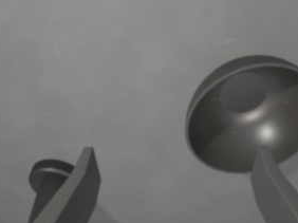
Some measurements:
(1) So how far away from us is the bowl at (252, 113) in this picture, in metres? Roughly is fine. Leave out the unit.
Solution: 0.33
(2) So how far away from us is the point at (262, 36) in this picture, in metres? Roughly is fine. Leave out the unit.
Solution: 0.27
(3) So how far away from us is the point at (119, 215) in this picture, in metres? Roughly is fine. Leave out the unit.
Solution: 0.48
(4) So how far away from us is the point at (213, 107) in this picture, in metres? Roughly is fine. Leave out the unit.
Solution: 0.32
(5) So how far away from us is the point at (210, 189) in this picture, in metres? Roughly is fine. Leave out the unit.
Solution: 0.43
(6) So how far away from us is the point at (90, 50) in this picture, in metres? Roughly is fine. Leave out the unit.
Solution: 0.29
